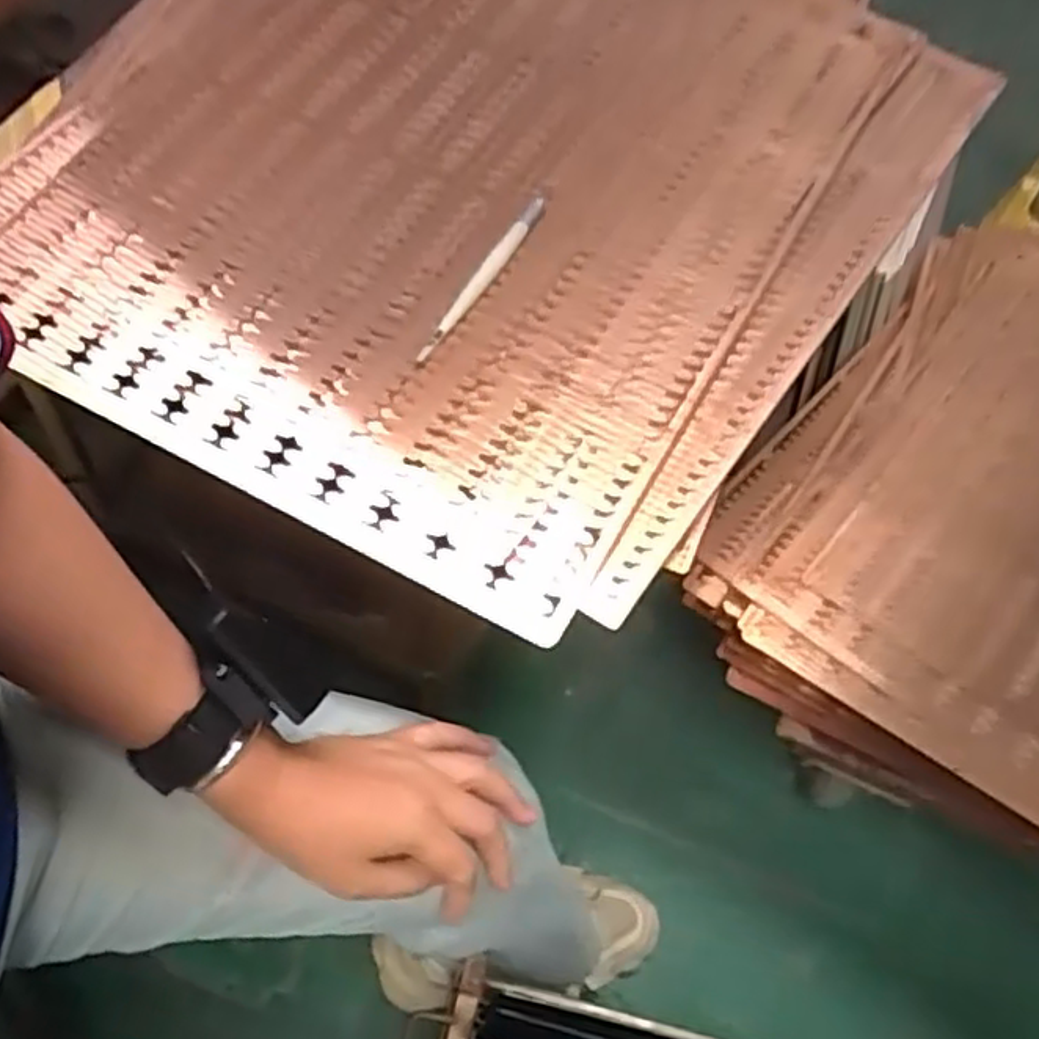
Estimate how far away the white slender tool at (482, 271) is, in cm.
54.4
